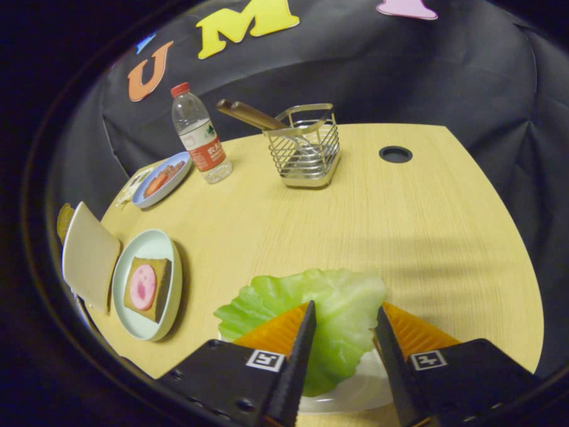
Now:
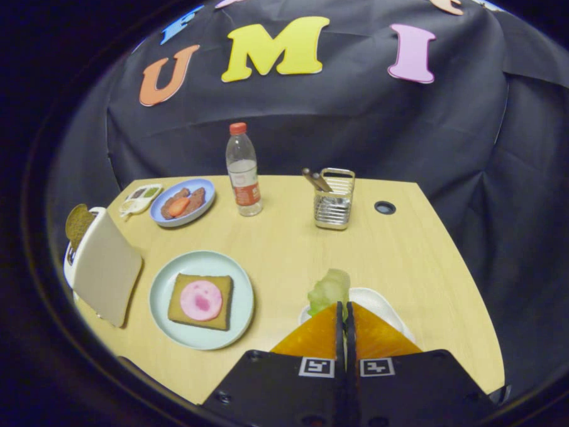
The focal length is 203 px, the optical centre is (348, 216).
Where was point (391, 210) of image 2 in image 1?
[405, 157]
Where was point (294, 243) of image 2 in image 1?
[250, 212]
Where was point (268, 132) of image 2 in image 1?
[253, 91]
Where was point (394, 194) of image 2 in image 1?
[411, 138]
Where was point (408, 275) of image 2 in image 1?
[418, 266]
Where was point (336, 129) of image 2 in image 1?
[331, 74]
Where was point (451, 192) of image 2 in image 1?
[494, 144]
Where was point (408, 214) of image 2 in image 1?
[430, 161]
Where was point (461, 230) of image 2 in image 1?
[508, 195]
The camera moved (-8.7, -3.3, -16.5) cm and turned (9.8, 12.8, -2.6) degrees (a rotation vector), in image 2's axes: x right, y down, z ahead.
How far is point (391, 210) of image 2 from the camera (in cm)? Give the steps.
Match in image 1: (405, 157)
Lens distortion: too large to triangulate
Depth by eye ~ 51.3 cm
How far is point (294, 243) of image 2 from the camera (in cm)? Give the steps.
Match in image 1: (250, 212)
Lens distortion: too large to triangulate
Depth by eye ~ 38.7 cm
